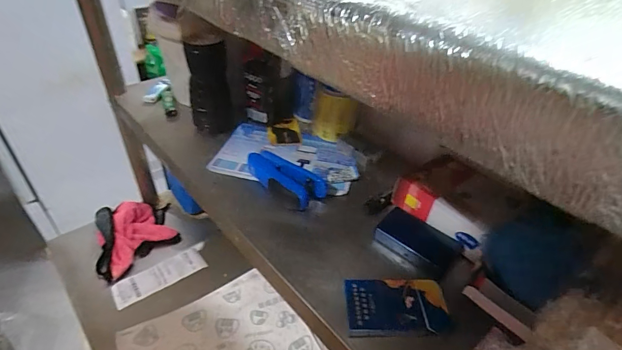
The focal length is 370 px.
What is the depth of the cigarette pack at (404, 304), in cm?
36.5
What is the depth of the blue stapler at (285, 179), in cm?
50.8
